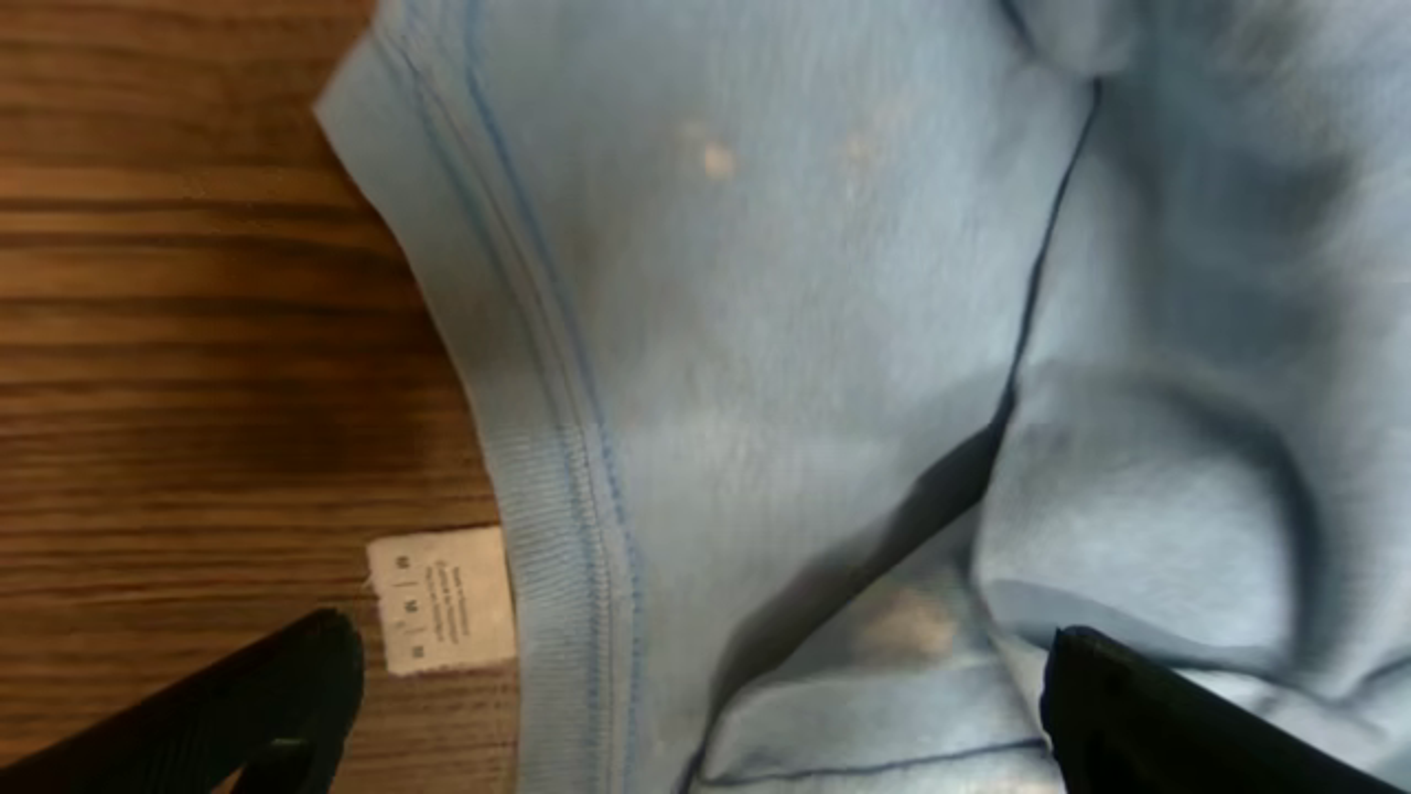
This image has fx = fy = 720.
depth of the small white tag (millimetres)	126
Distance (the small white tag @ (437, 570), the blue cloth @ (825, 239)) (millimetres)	88
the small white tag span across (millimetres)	23
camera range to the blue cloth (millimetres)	121
